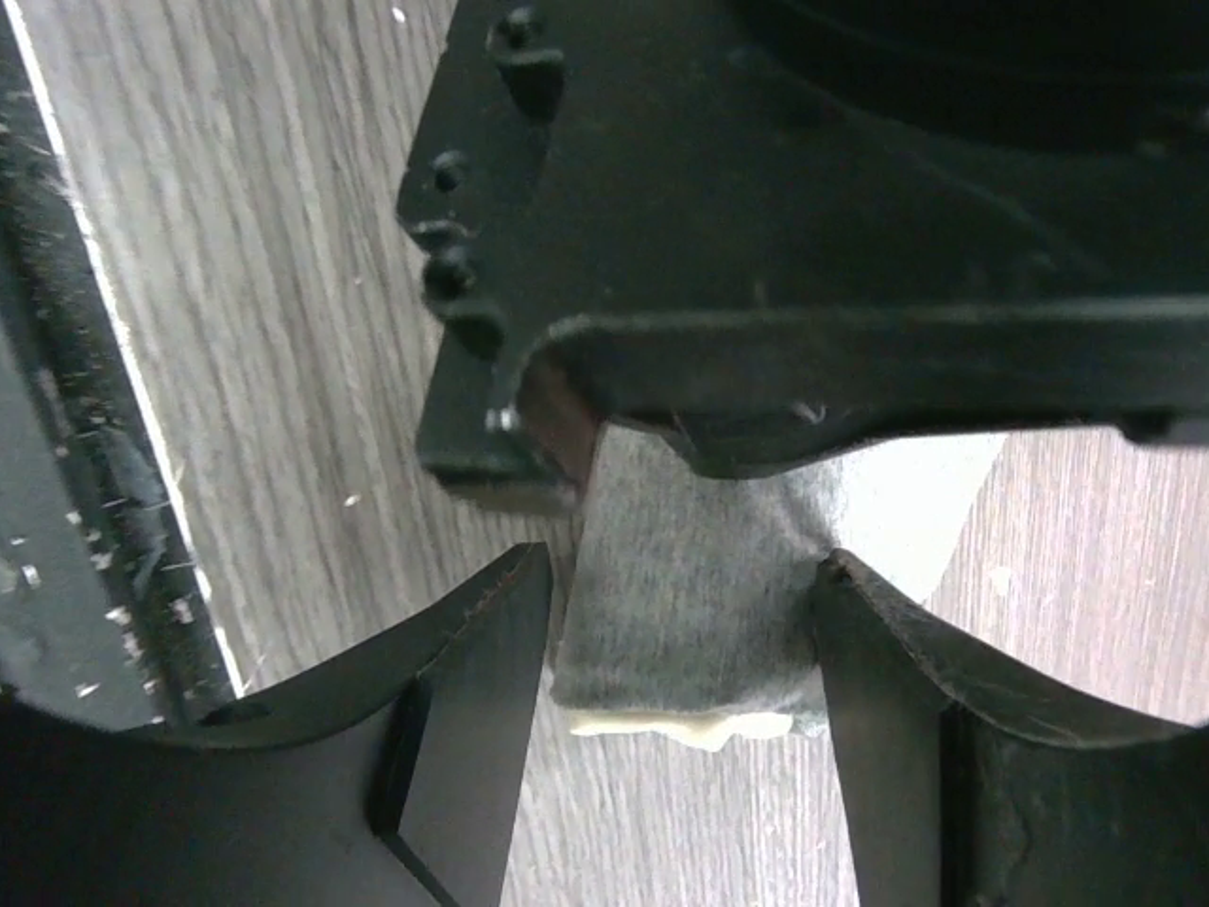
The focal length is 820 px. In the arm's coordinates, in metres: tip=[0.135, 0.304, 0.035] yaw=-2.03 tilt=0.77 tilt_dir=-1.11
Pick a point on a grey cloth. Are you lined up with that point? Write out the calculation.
Grey cloth: at (682, 643)
Spot straight below the gripper: (676, 562)
Error right in the image ≈ -0.002 m
Error up in the image ≈ -0.013 m
Image right, in the arm's axes = (cos(yaw), sin(yaw)) = (cos(-2.03), sin(-2.03)) = (-0.443, -0.896)
Image up, in the arm's axes = (-sin(yaw), cos(yaw)) = (0.896, -0.443)
Move = error right × image right + error up × image up = -0.002 × (-0.443, -0.896) + (-0.013) × (0.896, -0.443) = (-0.011, 0.008) m
New position = tip + move = (0.135, 0.304) + (-0.011, 0.008) = (0.124, 0.312) m
Length of the move = √((-0.011)² + 0.008²) = 0.014 m
Lined up (within 0.02 m)? 0.014 < 0.02, so yes
